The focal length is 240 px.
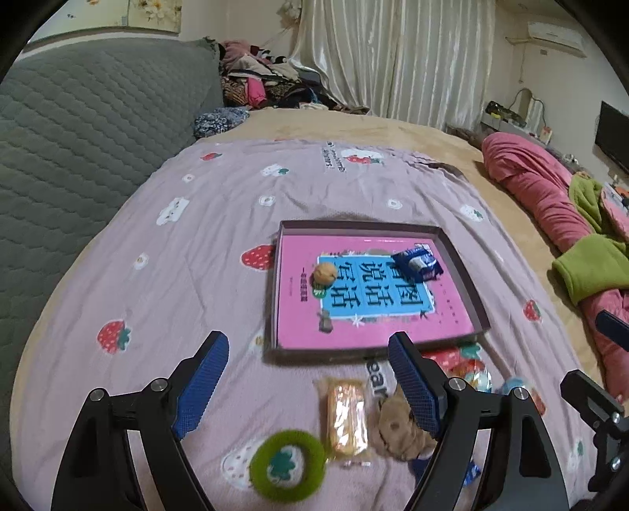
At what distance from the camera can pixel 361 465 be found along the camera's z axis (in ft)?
0.61

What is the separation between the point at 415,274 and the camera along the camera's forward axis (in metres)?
0.35

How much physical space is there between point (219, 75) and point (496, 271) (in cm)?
177.3

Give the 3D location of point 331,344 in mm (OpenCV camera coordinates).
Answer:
(26, 93, 290)

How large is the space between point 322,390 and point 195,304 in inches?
8.03

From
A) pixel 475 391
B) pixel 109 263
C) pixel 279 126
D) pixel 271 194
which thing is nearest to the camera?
pixel 475 391

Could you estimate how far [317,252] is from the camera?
0.40 meters

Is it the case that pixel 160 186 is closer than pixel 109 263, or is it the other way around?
pixel 109 263

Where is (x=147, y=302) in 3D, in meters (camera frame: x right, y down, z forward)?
(-0.239, 0.049, 0.297)

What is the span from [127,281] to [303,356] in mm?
306

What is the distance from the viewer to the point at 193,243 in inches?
15.48

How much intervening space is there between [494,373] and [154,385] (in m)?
0.38

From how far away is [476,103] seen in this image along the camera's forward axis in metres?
1.91

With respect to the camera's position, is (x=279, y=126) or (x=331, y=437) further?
(x=279, y=126)

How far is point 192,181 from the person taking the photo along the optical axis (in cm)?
53.8

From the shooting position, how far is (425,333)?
30.0 cm

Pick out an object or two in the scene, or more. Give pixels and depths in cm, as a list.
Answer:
- bed (164, 275): 33.8 cm

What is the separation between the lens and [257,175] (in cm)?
55.7
